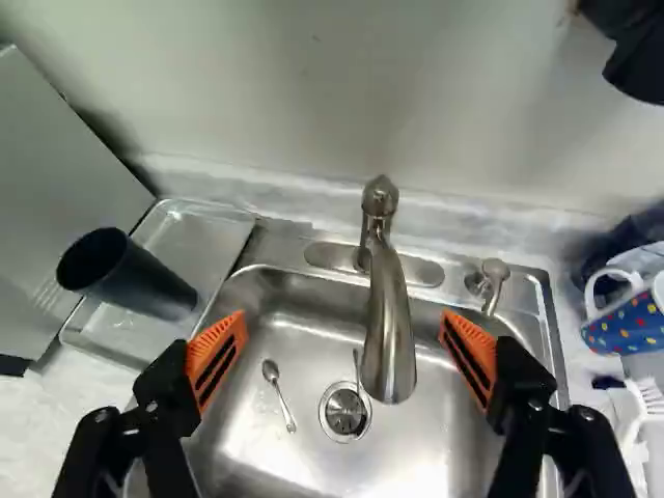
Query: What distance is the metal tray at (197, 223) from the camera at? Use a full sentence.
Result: The distance between the camera and the metal tray at (197, 223) comes out to 0.540 m.
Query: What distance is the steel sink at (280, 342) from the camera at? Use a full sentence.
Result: The distance between the camera and the steel sink at (280, 342) comes out to 0.604 m.
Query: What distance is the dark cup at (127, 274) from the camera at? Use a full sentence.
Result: The distance between the camera and the dark cup at (127, 274) comes out to 0.304 m.
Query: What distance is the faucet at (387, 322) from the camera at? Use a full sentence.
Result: The distance between the camera and the faucet at (387, 322) comes out to 0.216 m.
